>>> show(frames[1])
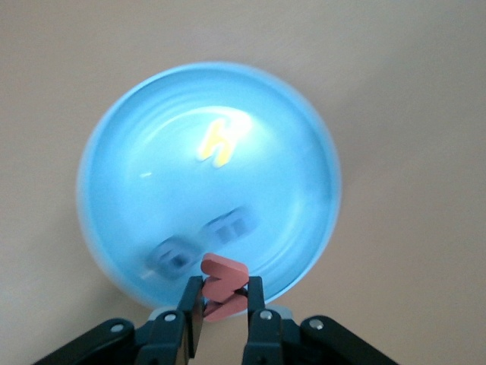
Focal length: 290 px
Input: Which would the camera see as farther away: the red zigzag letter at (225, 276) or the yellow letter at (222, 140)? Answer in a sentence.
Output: Between the red zigzag letter at (225, 276) and the yellow letter at (222, 140), the one lying at greater depth is the yellow letter.
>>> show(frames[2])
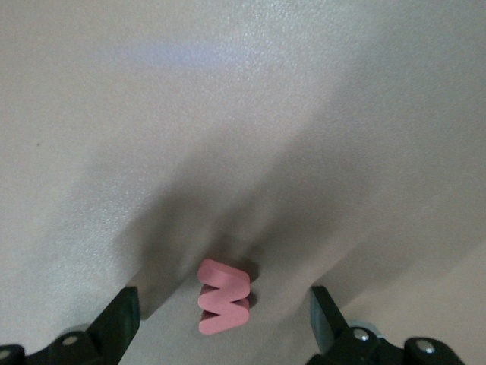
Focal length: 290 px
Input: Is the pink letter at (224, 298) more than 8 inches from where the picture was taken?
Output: no
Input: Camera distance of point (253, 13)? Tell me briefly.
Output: The camera is separated from point (253, 13) by 5 inches.
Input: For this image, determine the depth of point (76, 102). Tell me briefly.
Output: The camera is separated from point (76, 102) by 5 inches.
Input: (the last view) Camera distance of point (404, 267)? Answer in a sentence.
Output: From the look of it, point (404, 267) is 5 inches from the camera.
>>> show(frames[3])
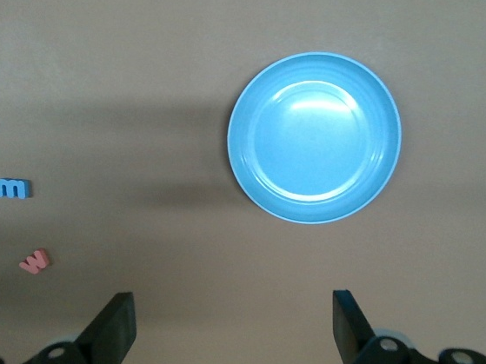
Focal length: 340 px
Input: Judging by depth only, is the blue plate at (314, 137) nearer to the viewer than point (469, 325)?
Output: yes
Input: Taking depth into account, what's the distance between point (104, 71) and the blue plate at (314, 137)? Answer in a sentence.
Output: The real-world distance between point (104, 71) and the blue plate at (314, 137) is approximately 10 inches.
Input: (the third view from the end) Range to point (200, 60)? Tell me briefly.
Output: From the lens, point (200, 60) is about 9 inches away.
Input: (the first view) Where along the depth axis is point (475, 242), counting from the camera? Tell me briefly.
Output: Along the camera's viewing axis, point (475, 242) is 11 inches out.
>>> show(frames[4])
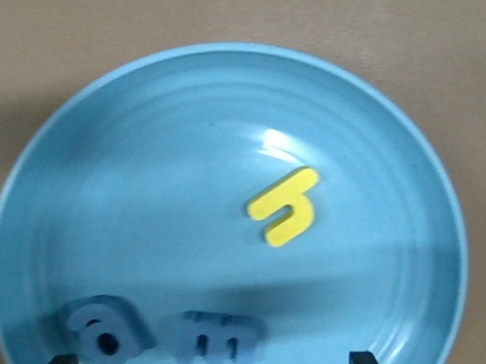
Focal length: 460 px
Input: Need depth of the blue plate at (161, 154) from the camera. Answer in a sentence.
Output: From the lens, the blue plate at (161, 154) is about 8 inches away.
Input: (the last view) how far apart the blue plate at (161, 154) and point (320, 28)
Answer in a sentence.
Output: Point (320, 28) lies at a distance from the blue plate at (161, 154) of about 3 inches.
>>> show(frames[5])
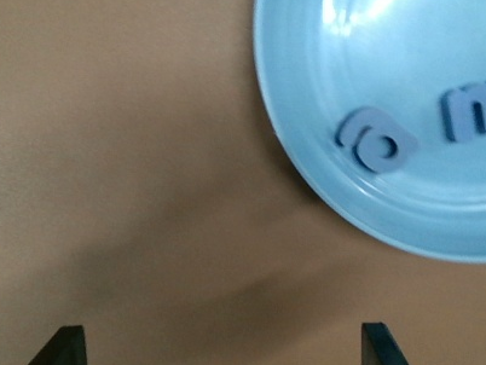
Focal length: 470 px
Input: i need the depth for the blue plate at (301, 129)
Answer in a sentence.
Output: Seen from the camera, the blue plate at (301, 129) lies at a depth of 8 inches.
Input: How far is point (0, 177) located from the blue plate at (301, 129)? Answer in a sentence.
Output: The straight-line distance between point (0, 177) and the blue plate at (301, 129) is 6 inches.
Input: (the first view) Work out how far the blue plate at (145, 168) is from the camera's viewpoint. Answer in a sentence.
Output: From the look of it, the blue plate at (145, 168) is 9 inches from the camera.
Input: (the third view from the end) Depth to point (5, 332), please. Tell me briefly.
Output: The camera depth at point (5, 332) is 19 inches.
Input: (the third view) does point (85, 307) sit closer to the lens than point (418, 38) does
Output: no
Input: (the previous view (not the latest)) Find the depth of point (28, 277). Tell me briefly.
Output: The depth of point (28, 277) is 8 inches.
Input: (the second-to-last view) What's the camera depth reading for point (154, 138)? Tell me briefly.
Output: The z-distance from the camera to point (154, 138) is 8 inches.
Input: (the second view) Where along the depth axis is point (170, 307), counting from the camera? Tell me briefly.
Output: Point (170, 307) has a depth from the camera of 6 inches.
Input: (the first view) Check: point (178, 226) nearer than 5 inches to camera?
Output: no
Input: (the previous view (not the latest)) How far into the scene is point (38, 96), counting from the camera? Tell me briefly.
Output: The image puts point (38, 96) at a depth of 8 inches.
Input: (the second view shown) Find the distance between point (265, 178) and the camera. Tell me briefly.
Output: The camera is separated from point (265, 178) by 5 inches.
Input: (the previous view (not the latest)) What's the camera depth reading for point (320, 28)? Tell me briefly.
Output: The camera is separated from point (320, 28) by 8 inches.
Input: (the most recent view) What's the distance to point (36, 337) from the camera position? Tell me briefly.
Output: The camera depth at point (36, 337) is 10 inches.
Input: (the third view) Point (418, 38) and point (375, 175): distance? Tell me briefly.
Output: As the crow flies, point (418, 38) to point (375, 175) is 6 inches.
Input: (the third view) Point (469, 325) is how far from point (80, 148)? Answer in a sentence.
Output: The direct distance between point (80, 148) and point (469, 325) works out to 22 inches.
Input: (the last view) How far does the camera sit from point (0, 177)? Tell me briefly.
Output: Point (0, 177) sits 9 inches from the camera.
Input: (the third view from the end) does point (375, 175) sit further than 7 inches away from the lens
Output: yes
